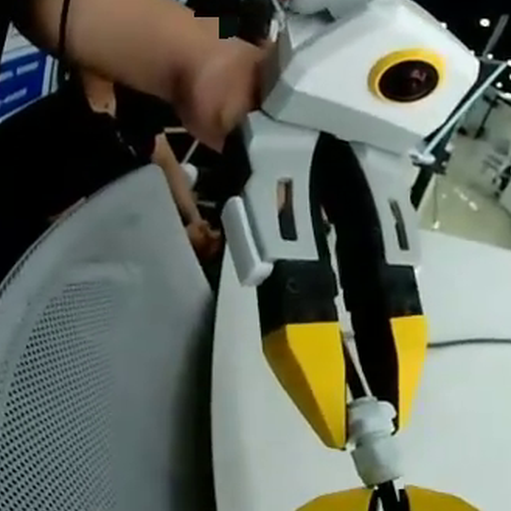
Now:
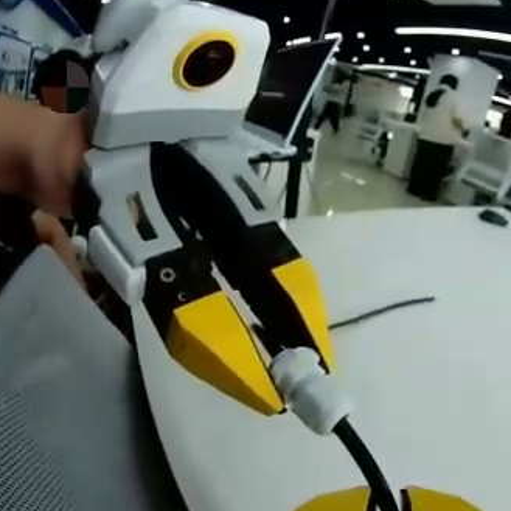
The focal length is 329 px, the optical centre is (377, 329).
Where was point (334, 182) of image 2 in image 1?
[449, 197]
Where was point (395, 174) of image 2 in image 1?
[509, 211]
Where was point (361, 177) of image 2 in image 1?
[475, 202]
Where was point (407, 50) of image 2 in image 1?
out of view
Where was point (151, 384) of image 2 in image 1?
[220, 345]
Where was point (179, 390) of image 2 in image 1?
[247, 360]
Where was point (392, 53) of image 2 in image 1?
out of view
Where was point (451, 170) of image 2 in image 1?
out of view
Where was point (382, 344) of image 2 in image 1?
[459, 385]
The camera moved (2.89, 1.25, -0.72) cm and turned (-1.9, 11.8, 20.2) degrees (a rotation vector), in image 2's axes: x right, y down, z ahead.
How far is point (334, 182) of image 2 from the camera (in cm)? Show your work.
Match in image 1: (449, 197)
Lens distortion: too large to triangulate
Depth by eye ≈ 333.1 cm
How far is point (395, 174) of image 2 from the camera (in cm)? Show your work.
Match in image 1: (509, 211)
Lens distortion: too large to triangulate
Depth by eye ≈ 388.4 cm
